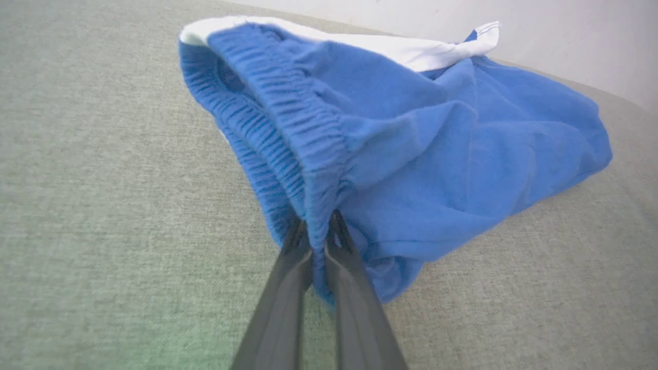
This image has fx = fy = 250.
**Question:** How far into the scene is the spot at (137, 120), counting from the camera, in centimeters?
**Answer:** 12.7

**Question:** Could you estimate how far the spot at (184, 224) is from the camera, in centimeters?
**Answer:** 10.3

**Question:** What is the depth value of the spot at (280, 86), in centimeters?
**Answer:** 7.7

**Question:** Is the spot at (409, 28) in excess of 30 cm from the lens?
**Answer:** Yes

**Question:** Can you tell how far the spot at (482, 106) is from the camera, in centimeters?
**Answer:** 17.4

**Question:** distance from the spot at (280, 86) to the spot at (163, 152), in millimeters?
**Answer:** 77

